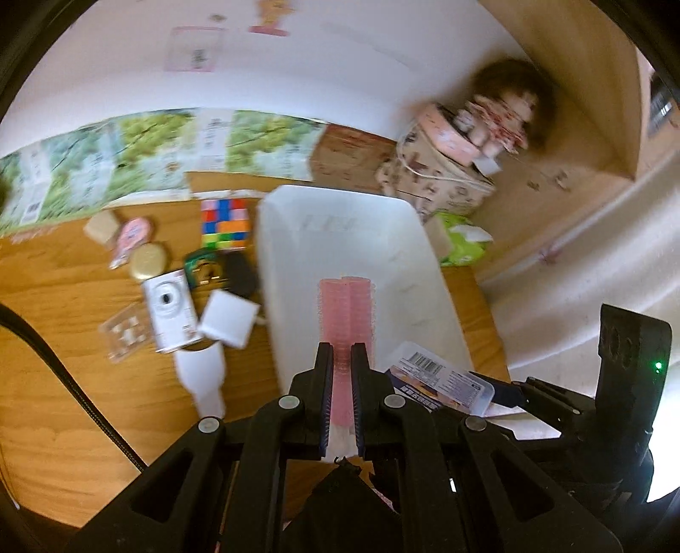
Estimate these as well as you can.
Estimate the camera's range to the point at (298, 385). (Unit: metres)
0.090 m
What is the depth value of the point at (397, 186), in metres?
0.483 m
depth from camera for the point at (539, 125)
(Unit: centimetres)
30.8 cm
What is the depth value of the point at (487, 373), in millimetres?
457 mm
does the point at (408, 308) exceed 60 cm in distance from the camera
no
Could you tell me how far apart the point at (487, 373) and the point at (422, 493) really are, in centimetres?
52.3 cm
